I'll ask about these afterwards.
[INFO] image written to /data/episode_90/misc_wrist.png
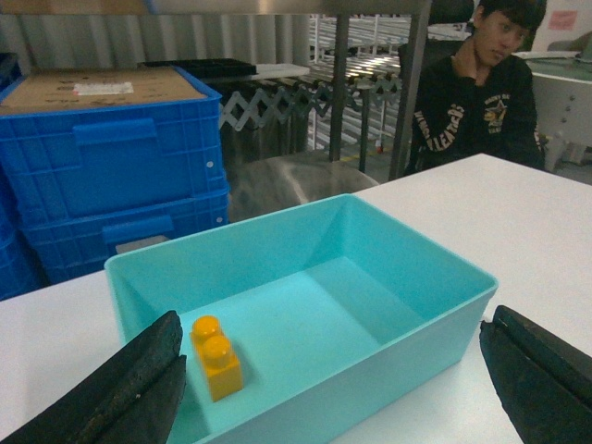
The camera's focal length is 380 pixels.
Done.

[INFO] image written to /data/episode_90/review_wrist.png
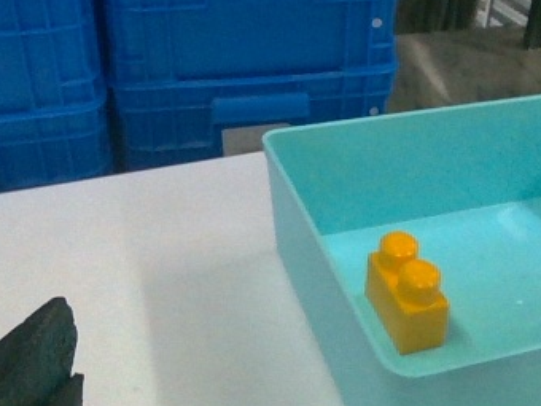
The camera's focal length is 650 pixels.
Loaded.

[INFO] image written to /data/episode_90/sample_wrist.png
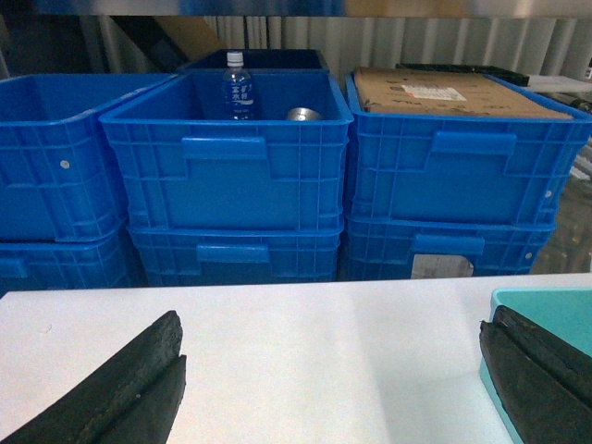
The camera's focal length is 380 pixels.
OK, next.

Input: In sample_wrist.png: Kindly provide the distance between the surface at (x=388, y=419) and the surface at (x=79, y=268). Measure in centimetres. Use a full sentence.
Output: The Euclidean distance from the surface at (x=388, y=419) to the surface at (x=79, y=268) measures 43.4 cm.
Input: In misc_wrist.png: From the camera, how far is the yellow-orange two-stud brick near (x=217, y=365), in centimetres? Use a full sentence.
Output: The yellow-orange two-stud brick near (x=217, y=365) is at a depth of 33.5 cm.
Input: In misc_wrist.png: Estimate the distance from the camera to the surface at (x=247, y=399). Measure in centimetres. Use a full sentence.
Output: The camera sees the surface at (x=247, y=399) at a depth of 35.2 cm.
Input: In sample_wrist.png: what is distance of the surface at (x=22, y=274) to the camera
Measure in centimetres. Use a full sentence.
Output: The camera sees the surface at (x=22, y=274) at a depth of 50.5 cm.
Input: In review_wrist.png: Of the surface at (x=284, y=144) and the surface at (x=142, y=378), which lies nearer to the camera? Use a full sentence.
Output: Of the two, the surface at (x=284, y=144) and the surface at (x=142, y=378), the one nearest the camera is the surface at (x=142, y=378).
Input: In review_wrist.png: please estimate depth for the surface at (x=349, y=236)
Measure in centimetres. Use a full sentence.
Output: Seen from the camera, the surface at (x=349, y=236) lies at a depth of 52.7 cm.
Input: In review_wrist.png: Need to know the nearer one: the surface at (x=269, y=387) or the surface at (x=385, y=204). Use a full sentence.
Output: In the comparison between the surface at (x=269, y=387) and the surface at (x=385, y=204), the closer to the camera is the surface at (x=269, y=387).
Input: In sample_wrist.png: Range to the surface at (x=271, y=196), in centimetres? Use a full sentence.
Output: The surface at (x=271, y=196) is at a depth of 50.5 cm.
